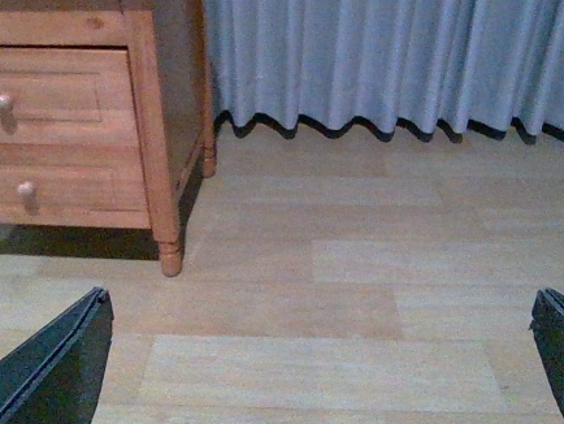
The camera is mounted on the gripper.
Q: Identify the one closer to the camera: the floor seen at 355,303 or pixel 16,64.
A: pixel 16,64
Q: please estimate depth for pixel 213,161
Report lengths in inches. No need to be exact. Don't use digits.
A: forty-seven inches
Q: Ranking pixel 554,73 and pixel 247,133 by distance from the camera, which comes out farther?
A: pixel 247,133
Q: what depth is pixel 480,345 at
Report lengths in inches. No need to be exact. Don't use digits.
A: thirty-one inches
Q: For the log: distance between pixel 233,138 and the floor seen at 355,303 (inches)? No need to be exact. Don't use digits.
A: twenty-six inches
